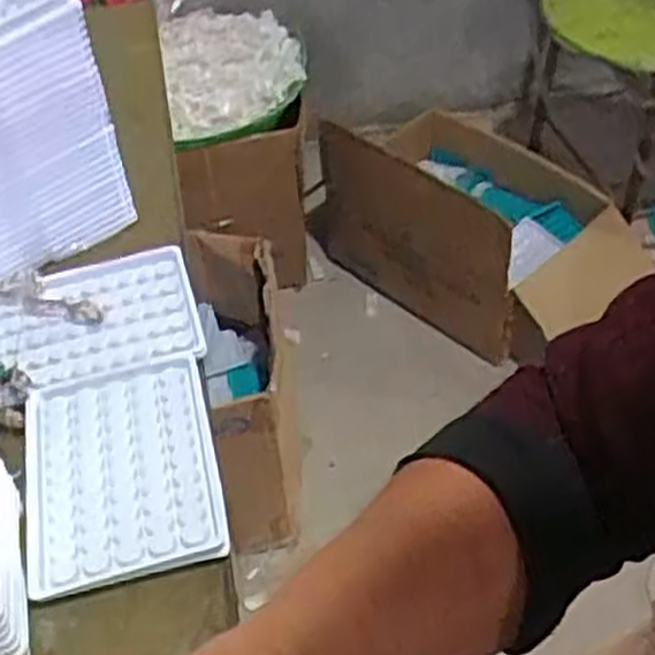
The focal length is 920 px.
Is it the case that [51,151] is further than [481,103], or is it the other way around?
[481,103]

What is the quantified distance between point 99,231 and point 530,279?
2.690 feet

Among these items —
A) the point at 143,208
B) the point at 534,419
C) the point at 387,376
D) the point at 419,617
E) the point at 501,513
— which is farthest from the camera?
the point at 387,376

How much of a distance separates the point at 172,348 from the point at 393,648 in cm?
27.4

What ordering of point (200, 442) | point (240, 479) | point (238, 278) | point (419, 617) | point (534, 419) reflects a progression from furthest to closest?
1. point (238, 278)
2. point (240, 479)
3. point (200, 442)
4. point (534, 419)
5. point (419, 617)

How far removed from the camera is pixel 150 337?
0.539 metres

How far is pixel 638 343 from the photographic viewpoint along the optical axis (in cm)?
34.4

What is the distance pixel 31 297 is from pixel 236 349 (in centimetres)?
74.8

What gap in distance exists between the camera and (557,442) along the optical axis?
1.208 ft

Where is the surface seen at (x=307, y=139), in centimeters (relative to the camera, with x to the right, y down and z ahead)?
(-3.0, -29.1, 143.0)

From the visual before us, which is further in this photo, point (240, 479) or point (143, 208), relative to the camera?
point (240, 479)

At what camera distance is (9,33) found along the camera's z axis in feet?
1.687

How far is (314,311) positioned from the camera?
1500 mm

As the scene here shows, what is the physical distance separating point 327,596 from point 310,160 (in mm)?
1225

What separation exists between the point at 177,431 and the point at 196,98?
97.4 cm

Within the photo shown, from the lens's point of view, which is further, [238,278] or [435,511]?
[238,278]

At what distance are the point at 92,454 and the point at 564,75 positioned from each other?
1.315 metres

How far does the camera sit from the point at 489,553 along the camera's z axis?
0.331 m

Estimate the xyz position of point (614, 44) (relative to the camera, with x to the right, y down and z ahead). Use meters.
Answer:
(0.391, -0.387, 1.243)

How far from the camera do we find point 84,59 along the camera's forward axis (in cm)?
55.5

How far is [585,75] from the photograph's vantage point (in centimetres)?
167.9

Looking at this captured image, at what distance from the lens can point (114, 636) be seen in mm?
425

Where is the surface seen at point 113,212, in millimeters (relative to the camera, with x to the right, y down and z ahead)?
(-142, -76, 616)
